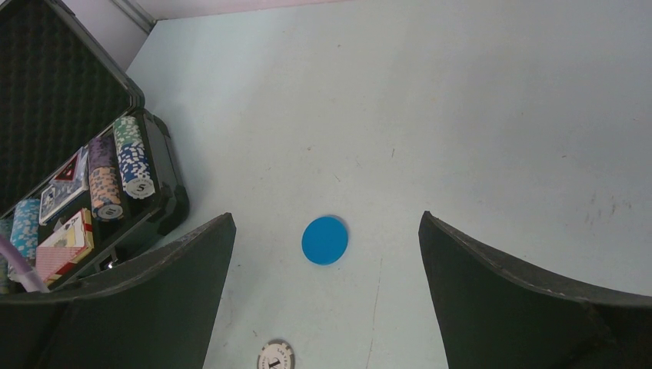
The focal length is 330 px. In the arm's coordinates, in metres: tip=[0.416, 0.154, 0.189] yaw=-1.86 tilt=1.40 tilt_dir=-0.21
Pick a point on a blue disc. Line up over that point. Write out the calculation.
Blue disc: pixel (324, 241)
Spot straight below the gripper: (409, 289)
Gap right in the image ≈ -0.080 m
Gap up in the image ≈ 0.054 m
Image right, in the arm's axes = (cos(yaw), sin(yaw)) = (cos(-1.86), sin(-1.86)) = (-0.285, -0.958)
Image up, in the arm's axes = (-sin(yaw), cos(yaw)) = (0.958, -0.285)
Move = gap right · image right + gap up · image up = -0.080 · (-0.285, -0.958) + 0.054 · (0.958, -0.285) = (0.075, 0.061) m
Target = tip + move = (0.416, 0.154) + (0.075, 0.061) = (0.491, 0.215) m
Length of the move = √(0.075² + 0.061²) = 0.097 m
Already lined up (within 0.02 m)? 0.097 ≥ 0.02, so no
